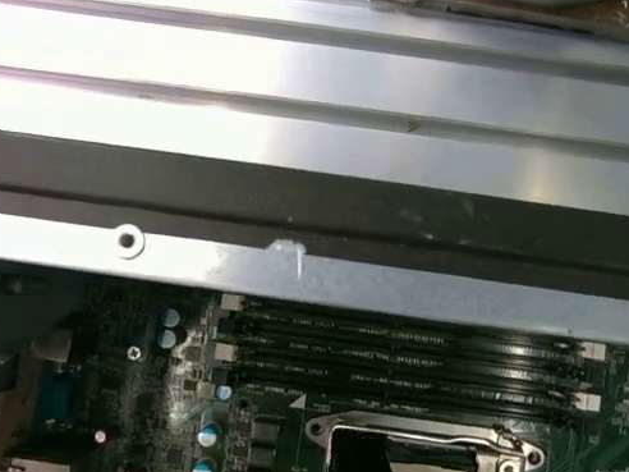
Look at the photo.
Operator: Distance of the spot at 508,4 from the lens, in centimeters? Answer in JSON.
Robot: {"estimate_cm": 25.0}
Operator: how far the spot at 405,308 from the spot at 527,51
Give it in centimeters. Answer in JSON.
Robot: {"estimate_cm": 23.2}
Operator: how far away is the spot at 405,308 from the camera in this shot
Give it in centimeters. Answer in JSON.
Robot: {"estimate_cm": 7.1}
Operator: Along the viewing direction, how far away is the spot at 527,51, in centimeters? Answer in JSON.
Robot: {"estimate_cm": 25.6}
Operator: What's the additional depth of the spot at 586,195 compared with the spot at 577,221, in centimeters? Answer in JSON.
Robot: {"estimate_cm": 17.5}
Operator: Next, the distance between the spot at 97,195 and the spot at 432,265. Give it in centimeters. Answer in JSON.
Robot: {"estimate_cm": 4.9}
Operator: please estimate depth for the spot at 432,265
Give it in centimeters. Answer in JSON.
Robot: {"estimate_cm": 7.2}
